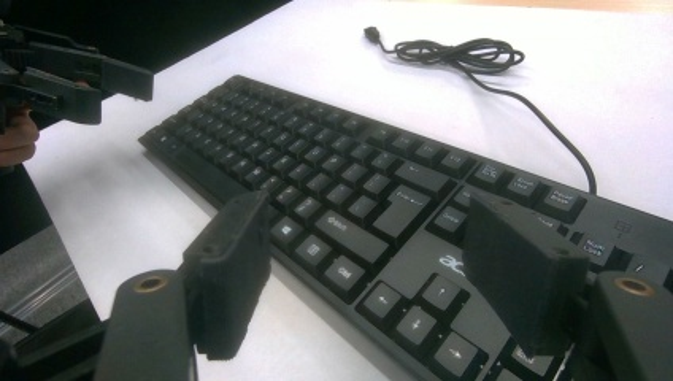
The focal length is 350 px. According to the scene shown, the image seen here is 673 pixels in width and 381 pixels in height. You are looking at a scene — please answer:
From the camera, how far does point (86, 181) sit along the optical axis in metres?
0.332

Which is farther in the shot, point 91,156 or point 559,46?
point 91,156

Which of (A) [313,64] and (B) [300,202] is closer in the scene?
(B) [300,202]

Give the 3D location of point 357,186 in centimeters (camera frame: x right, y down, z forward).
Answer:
(1.4, -0.2, 21.8)

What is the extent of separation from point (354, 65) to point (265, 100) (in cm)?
11.7

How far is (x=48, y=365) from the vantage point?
0.057 metres

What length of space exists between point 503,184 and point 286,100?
0.199m

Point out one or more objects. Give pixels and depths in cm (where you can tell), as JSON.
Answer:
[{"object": "cable coil", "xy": [467, 53]}, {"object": "arrow keys", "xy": [413, 310], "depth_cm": 15.5}]

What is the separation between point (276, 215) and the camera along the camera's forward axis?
0.215 meters

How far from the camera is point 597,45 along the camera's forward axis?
0.306 m

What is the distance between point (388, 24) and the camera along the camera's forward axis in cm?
44.6

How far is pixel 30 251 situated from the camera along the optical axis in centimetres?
124.7

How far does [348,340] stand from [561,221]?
4.76 inches

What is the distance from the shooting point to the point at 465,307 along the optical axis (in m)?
0.151

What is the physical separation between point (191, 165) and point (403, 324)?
0.691 ft

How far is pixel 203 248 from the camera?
0.221 ft

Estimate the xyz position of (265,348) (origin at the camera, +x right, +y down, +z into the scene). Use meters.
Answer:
(-0.036, 0.081, 0.177)

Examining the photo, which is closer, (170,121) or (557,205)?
(557,205)
